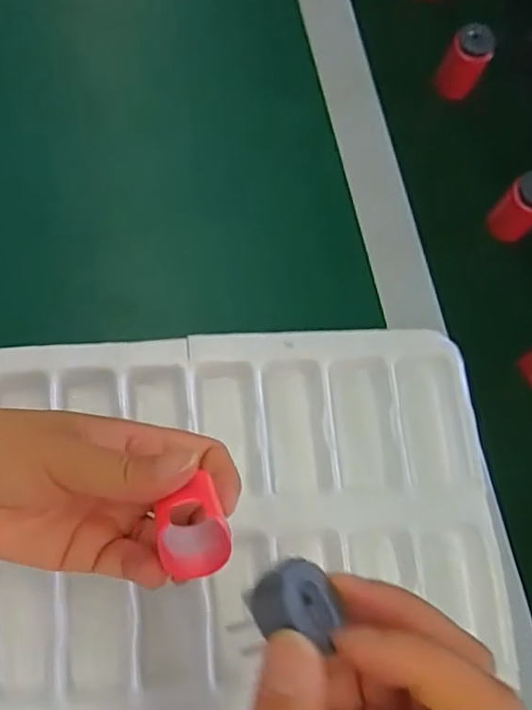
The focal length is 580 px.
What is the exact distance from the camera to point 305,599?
16.8 centimetres

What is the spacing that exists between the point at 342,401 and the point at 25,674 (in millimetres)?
261

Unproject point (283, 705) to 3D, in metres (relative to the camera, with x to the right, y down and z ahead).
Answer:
(0.004, 0.096, 0.146)

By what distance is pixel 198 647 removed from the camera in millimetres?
327

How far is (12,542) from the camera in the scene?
238mm

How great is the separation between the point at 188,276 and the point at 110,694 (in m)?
0.540

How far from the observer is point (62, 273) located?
2.383ft

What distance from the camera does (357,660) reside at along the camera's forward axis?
156mm

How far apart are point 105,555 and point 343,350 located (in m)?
0.218

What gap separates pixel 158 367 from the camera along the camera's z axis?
1.232 ft

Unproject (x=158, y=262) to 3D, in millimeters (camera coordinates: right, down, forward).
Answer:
(-142, -107, 743)

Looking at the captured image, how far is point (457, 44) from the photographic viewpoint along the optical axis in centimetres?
50.4

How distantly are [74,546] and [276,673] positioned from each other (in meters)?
0.137

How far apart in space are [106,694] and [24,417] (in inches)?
7.12

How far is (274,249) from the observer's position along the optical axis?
77.1 cm

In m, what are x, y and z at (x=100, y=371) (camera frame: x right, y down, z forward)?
(-0.110, 0.014, 0.368)

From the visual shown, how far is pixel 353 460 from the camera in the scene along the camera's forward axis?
1.253 ft
